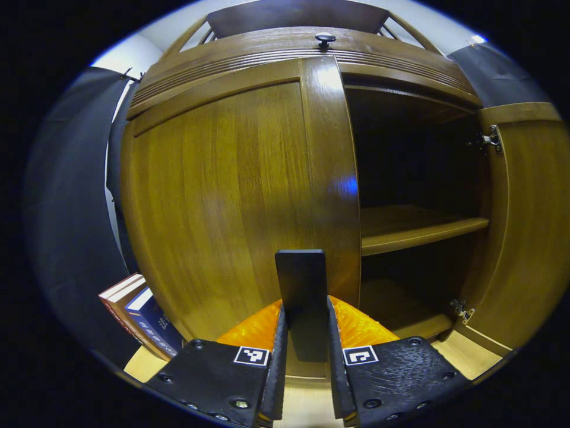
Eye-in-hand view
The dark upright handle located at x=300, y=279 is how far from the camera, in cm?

Estimated at 11.0 cm.

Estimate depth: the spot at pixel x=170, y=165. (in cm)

14.7 cm.

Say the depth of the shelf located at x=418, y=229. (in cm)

Somewhere near 21.0 cm.

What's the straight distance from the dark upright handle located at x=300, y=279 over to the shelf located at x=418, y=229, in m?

I get 0.200 m.

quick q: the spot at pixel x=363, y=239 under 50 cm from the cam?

yes

